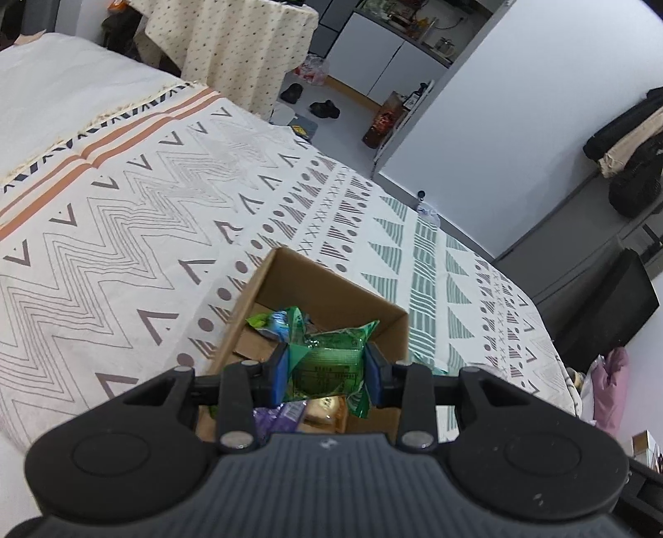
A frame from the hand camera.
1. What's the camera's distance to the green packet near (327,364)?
132 millimeters
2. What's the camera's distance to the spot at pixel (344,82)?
2283 millimeters
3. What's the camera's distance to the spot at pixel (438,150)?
1393 millimeters
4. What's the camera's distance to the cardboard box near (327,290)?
307 millimeters
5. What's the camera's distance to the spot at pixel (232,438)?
60 millimeters
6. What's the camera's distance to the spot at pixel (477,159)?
1356 millimeters
